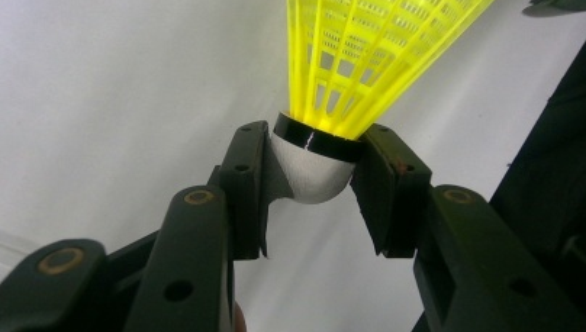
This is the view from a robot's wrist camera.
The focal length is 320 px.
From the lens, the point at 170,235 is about 65 mm away.
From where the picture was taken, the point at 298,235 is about 146 mm away.
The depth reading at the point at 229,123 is 134 mm.
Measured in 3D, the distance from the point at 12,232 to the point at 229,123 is 99 mm.
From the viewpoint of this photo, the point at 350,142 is 90 mm away.
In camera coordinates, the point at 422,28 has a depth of 79 mm.
